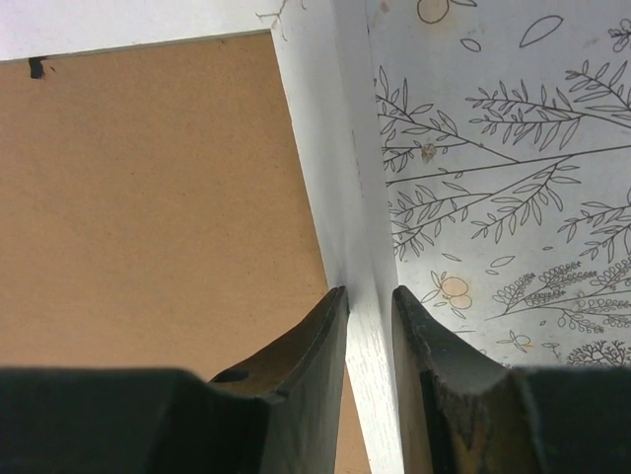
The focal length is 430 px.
left or right of the jaws: the brown backing board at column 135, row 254
Options: left | right
left
Distance from the jaw tips to the brown backing board along the approach axis?
Options: 2.9 centimeters | 1.7 centimeters
2.9 centimeters
